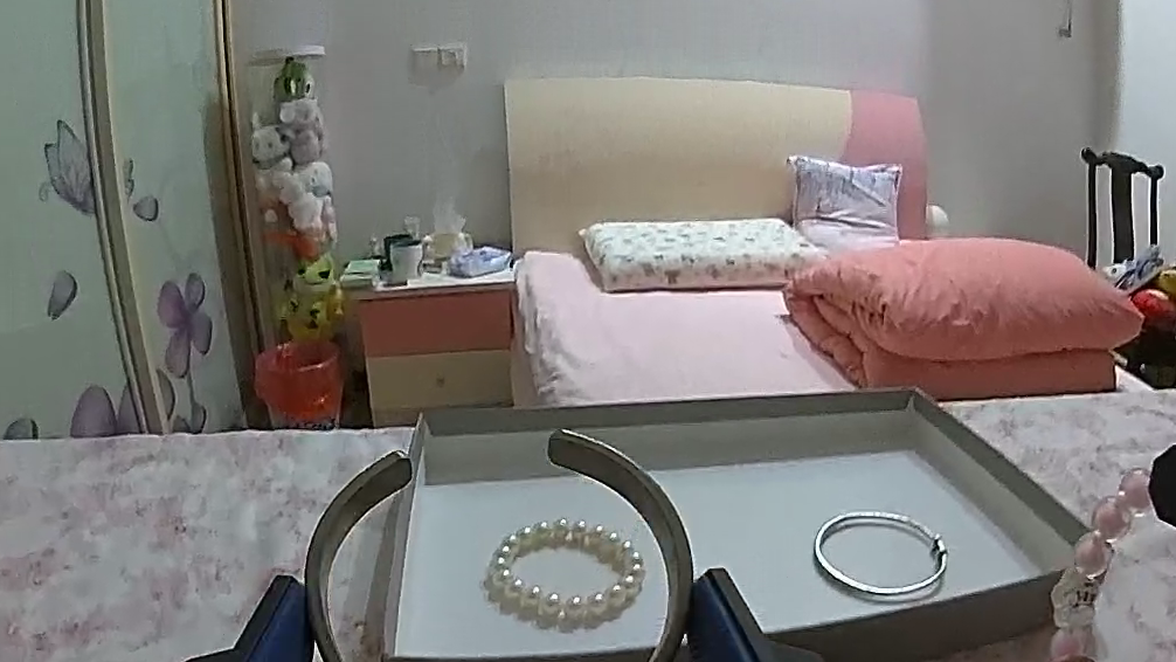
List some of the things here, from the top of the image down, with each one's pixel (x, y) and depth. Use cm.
- white patterned pillow: [827, 192]; 207.5 cm
- white patterned pillow: [753, 253]; 186.3 cm
- pink folded quilt: [949, 319]; 111.2 cm
- red trash bin: [301, 383]; 198.0 cm
- white pearl bracelet: [516, 598]; 30.7 cm

